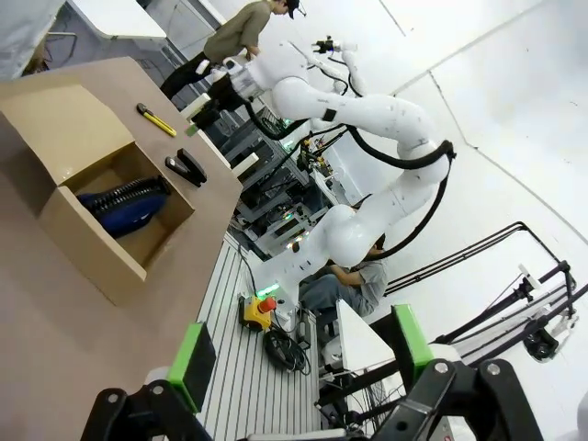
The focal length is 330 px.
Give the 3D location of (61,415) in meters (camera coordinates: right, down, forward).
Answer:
(-0.274, 0.223, 0.274)

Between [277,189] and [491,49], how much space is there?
3580 mm

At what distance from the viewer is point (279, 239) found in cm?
290.5

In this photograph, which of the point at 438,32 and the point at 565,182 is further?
the point at 438,32

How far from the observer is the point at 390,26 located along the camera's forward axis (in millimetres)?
3450

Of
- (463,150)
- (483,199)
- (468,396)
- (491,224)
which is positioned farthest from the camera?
(463,150)

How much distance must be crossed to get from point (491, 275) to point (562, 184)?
54.25 inches

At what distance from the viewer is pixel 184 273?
631 millimetres

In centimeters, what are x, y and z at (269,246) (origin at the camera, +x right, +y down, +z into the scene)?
(-21.7, 18.3, 293.2)

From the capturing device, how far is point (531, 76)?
3622 millimetres

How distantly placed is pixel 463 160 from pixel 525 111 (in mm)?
1328

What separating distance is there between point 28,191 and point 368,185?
241.4 centimetres

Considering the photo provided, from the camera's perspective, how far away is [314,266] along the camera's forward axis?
1011 mm

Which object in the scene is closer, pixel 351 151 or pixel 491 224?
pixel 351 151

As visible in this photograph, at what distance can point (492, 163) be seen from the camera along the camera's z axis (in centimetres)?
360.5

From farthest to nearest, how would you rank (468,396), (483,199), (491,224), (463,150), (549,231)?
(463,150) > (483,199) > (491,224) > (549,231) > (468,396)

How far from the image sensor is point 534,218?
2651 mm

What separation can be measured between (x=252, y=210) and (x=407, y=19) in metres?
3.031

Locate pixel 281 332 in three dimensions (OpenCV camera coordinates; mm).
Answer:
(-40, 333, 1009)

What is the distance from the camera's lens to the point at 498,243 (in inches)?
103.85

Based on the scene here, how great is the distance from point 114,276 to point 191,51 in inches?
146.46

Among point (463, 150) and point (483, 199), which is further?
point (463, 150)

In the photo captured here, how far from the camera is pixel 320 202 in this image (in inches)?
111.41
